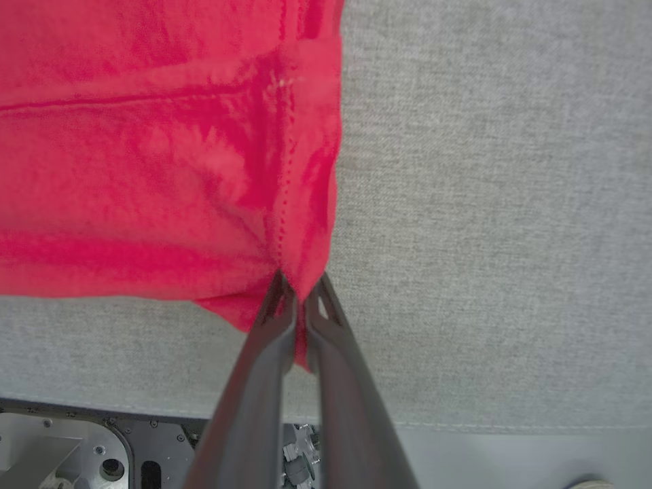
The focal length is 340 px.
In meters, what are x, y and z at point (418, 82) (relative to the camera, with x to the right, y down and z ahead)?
(0.030, -0.052, 0.110)

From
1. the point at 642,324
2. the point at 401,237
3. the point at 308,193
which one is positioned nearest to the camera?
the point at 308,193

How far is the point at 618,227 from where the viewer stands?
13.0 centimetres

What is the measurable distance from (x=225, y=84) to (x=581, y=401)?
185mm

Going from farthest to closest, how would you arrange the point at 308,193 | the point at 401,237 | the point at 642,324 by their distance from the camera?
the point at 642,324 > the point at 401,237 > the point at 308,193

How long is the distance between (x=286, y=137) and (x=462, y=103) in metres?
0.062

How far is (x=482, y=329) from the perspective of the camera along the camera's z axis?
0.435ft

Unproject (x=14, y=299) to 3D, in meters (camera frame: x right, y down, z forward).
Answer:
(-0.116, 0.021, 0.109)

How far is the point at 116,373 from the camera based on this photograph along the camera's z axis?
12.2cm

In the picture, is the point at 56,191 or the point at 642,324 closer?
the point at 56,191

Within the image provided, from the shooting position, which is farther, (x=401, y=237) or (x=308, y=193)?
(x=401, y=237)

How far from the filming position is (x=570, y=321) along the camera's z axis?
13.6cm

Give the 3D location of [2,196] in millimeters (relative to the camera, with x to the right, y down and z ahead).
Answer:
(-107, -16, 96)

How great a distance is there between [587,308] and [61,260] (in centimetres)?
19.5

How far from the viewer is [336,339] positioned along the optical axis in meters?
0.077

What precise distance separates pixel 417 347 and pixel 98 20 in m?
0.153

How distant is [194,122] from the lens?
0.318 feet

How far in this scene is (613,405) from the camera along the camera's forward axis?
0.152m

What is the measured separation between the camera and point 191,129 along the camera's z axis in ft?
0.318

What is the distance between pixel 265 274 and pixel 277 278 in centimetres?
1.1

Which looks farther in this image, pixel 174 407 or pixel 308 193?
pixel 174 407

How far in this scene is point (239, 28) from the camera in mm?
95
